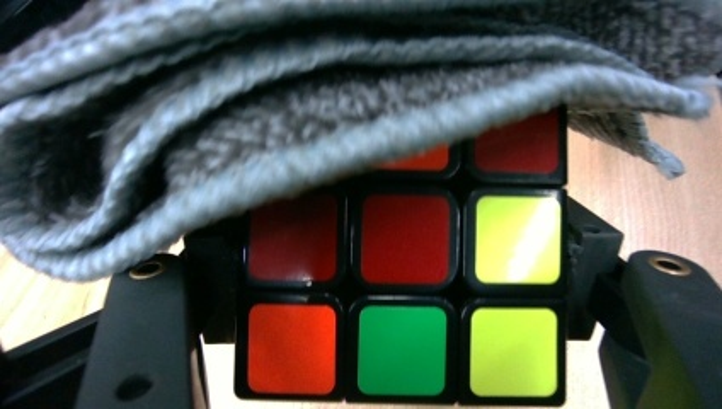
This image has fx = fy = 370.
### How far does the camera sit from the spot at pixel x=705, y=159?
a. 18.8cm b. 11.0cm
a

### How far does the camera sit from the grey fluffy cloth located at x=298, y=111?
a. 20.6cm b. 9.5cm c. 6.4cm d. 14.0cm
c

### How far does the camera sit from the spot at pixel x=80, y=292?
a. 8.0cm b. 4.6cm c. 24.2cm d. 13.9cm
c

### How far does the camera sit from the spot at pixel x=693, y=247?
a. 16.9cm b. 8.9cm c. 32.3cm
a

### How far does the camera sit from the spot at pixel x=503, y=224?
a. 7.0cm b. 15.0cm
a

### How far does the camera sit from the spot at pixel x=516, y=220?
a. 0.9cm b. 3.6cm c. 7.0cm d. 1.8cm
c

